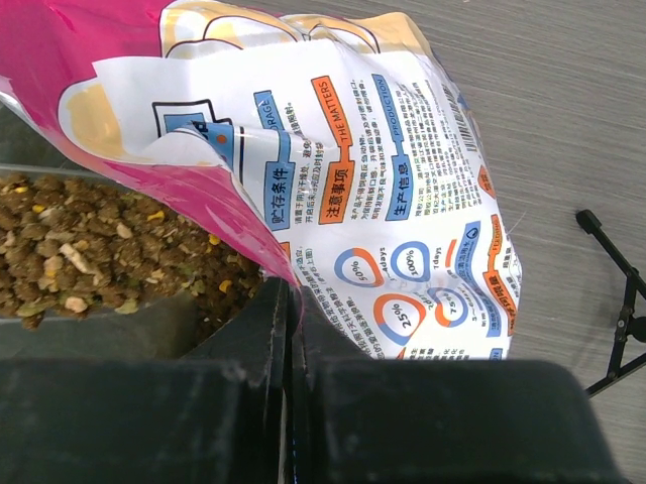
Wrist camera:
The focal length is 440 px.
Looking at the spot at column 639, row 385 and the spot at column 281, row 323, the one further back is the spot at column 639, row 385.
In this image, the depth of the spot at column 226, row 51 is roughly 6.1in.
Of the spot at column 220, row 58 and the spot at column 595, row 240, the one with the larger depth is the spot at column 595, row 240.
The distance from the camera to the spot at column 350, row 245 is 6.6in.
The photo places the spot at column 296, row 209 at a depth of 6.2in.
